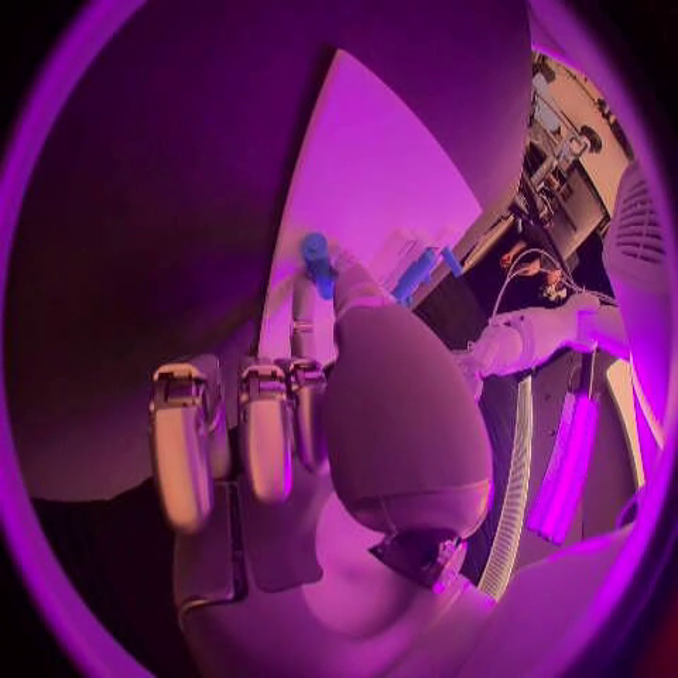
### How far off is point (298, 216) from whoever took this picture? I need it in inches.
3.5 inches.

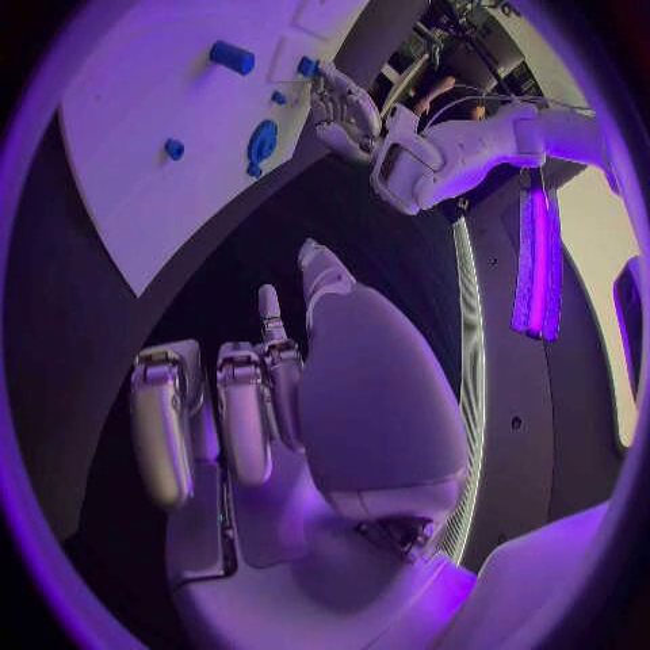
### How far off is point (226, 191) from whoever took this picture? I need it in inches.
9.4 inches.

